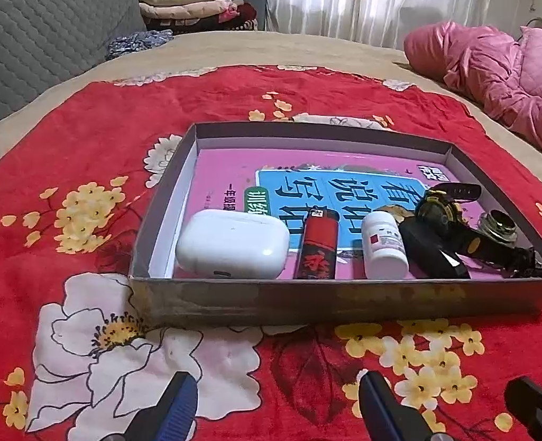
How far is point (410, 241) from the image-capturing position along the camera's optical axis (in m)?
0.208

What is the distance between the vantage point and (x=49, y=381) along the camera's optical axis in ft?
0.400

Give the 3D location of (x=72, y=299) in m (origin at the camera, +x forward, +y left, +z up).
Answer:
(0.164, 0.119, -0.041)

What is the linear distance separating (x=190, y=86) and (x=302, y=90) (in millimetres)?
192

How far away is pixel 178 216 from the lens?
240 millimetres

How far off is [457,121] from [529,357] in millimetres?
494

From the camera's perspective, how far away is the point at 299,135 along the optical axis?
0.344 metres

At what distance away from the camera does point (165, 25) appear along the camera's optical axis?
5.036 ft

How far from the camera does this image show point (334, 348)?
0.541 feet

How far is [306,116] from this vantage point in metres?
0.392

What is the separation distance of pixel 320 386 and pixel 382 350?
0.140ft

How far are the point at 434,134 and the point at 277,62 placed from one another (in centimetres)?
50.3

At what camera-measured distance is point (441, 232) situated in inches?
8.09

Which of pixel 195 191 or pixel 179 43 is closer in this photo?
pixel 195 191

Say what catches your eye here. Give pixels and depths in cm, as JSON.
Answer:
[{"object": "grey shallow box", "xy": [337, 302], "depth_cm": 16.4}, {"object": "small metal jar", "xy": [498, 231], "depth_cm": 20.7}, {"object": "white pill bottle", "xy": [383, 246], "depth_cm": 18.5}, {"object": "white earbud case", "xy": [231, 247], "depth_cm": 16.0}, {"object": "red lighter", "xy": [319, 251], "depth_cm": 20.0}]

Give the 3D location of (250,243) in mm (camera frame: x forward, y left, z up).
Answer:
(163, 10, -11)

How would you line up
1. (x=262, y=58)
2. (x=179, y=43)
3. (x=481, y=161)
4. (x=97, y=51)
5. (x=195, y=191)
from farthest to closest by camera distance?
(x=179, y=43), (x=97, y=51), (x=262, y=58), (x=481, y=161), (x=195, y=191)

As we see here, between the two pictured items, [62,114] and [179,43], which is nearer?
[62,114]
